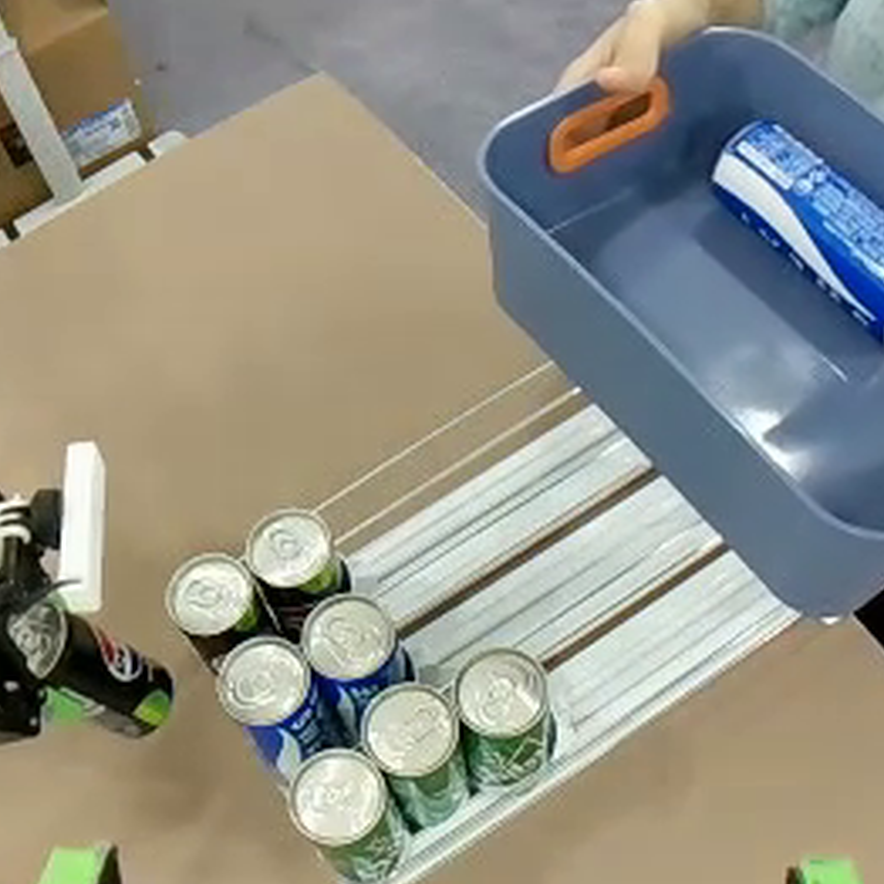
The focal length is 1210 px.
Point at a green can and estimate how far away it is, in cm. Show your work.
Position in the image: (339, 794)
Edge pixels: (318, 845), (383, 786)
Apparent size = √((383 − 318)² + (845 − 786)²) = 88 px
Physical size ≈ 4.6 cm
Distance = focal length × physical size ÷ apparent size = 1210 × 4.6 ÷ 88 = 63.2 cm
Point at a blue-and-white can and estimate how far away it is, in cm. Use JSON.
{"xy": [774, 180], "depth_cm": 61.1}
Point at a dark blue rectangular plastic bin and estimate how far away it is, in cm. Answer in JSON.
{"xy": [609, 231], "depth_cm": 66.2}
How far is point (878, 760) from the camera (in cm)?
74.4
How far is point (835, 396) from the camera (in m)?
0.607
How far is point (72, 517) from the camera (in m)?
0.528
